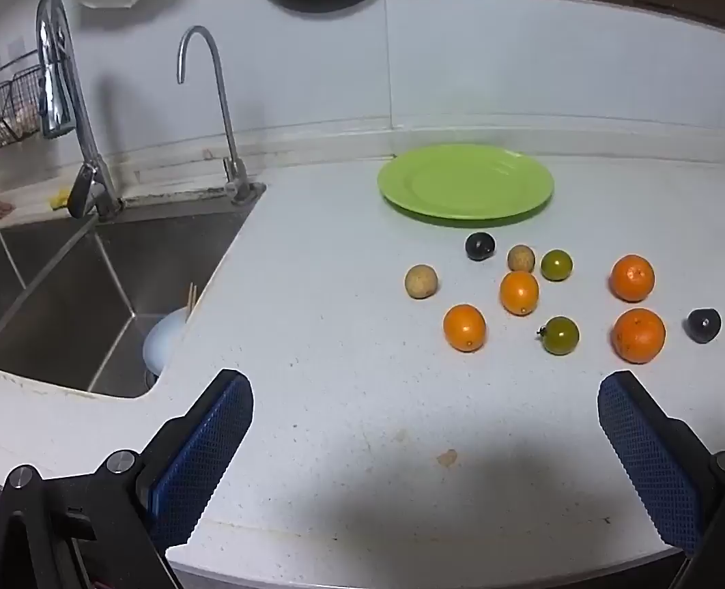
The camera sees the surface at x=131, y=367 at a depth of 612 millimetres.
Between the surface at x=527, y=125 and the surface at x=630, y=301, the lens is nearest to the surface at x=630, y=301.
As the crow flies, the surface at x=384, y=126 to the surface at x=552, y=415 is 486 millimetres.
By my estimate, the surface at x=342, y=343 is 324 millimetres from the camera.
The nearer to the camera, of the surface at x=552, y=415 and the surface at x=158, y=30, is the surface at x=552, y=415.
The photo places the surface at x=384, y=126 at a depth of 589 millimetres.
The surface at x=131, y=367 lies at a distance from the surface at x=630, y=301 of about 693 millimetres.
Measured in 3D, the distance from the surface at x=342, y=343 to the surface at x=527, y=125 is 452 millimetres.
